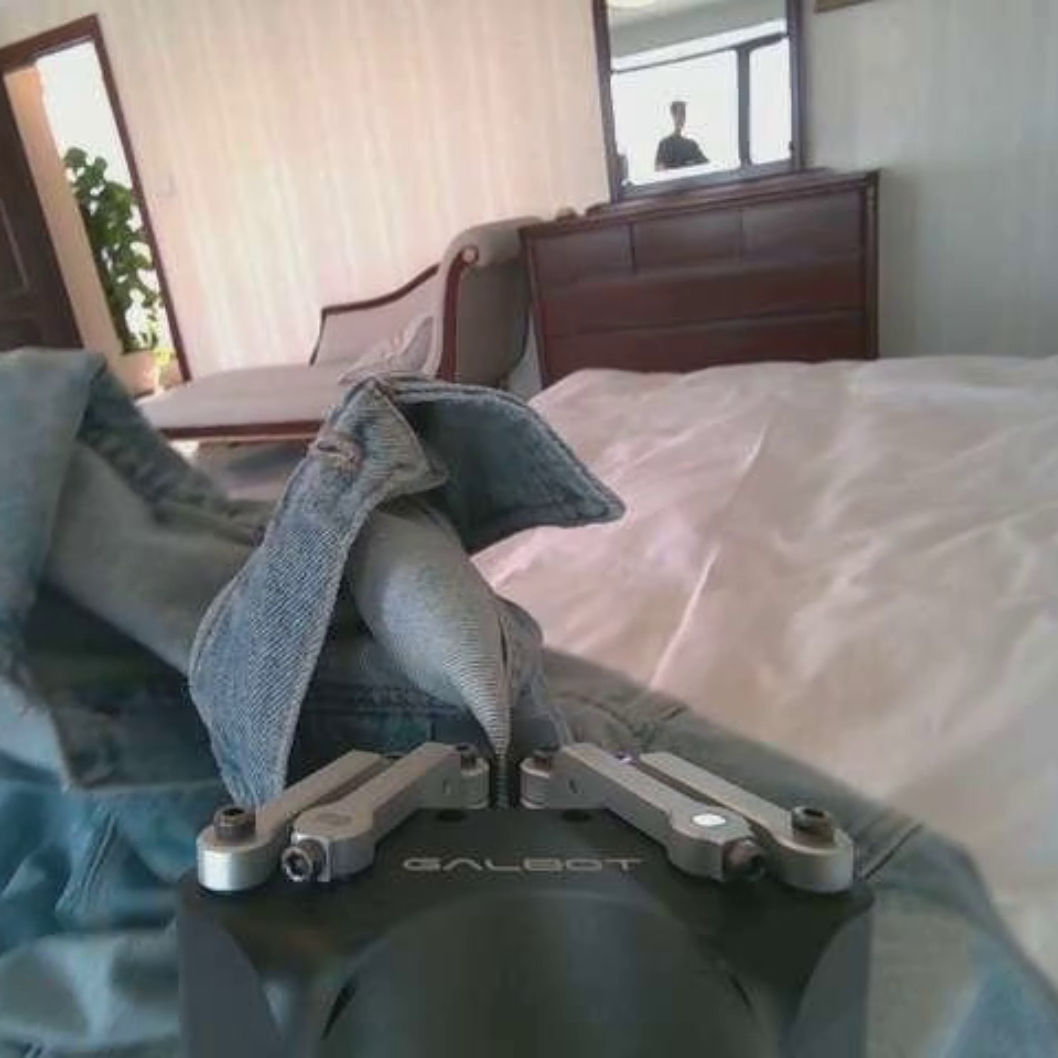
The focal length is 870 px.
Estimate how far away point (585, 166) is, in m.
3.437
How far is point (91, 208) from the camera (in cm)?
535.9
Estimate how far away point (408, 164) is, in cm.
375.3
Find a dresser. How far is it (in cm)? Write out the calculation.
Pixel: (737, 274)
Edge pixels: (532, 290), (877, 262)
Span in pixels = sqrt((877 - 532)^2 + (290 - 262)^2) = 346 px
Real span ≈ 114.8 cm
Depth = focal length * real span / span in pixels = 870 * 114.8 / 346 = 288.7 cm
